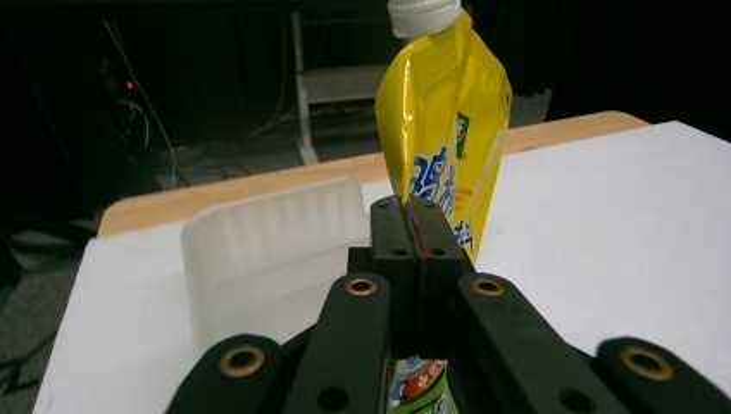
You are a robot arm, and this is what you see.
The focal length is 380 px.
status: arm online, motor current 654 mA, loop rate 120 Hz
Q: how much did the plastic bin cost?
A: can't tell from the photo
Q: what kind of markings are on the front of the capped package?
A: it has big blue lettering with pale edges printed on it.
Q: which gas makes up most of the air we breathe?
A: nitrogen
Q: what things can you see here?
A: there's a yellow package with a white cap, a whitish plastic bin, a black gripper, a table with a white cover, and some cables in the dark background.
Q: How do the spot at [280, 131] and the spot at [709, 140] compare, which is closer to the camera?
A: The spot at [709, 140]
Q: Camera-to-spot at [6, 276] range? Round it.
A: 106cm
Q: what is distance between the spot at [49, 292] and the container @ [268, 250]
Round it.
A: 119cm
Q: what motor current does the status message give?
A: the motor current is given as 654 mA.
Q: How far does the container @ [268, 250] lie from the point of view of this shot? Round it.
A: 28cm
